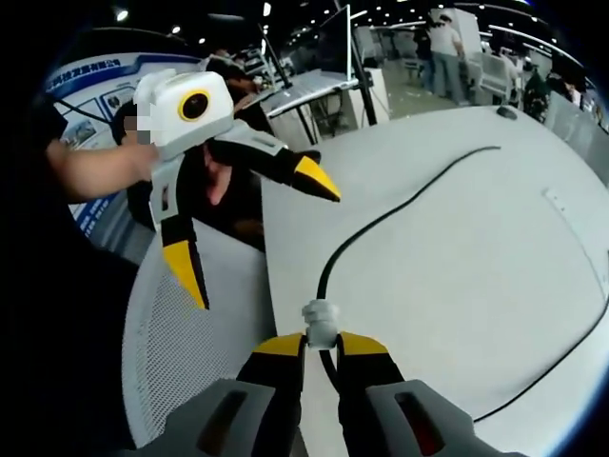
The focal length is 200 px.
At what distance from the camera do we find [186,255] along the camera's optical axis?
0.380 ft

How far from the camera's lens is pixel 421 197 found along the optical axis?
0.304 meters

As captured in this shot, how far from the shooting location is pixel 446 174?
12.41 inches

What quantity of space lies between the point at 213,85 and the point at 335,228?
264 mm

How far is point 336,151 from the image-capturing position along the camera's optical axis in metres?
0.475

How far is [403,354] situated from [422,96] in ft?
12.303

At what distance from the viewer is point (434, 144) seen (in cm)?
38.4

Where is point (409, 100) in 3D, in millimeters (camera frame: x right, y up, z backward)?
(1523, 2154, -2388)

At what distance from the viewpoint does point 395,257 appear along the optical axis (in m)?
0.258

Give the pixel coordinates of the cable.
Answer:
[379, 219]

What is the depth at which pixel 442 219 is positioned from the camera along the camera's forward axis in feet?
0.872

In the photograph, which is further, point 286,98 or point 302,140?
point 302,140

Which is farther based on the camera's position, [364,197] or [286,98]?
[286,98]

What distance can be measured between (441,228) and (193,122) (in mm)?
324

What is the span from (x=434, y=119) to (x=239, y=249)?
0.645 meters

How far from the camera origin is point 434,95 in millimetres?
2341

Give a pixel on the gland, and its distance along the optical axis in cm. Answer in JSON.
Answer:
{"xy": [321, 325], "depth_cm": 11.0}

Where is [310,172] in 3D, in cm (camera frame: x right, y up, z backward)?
(-0.2, 5.6, -17.0)

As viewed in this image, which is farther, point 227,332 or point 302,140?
point 302,140
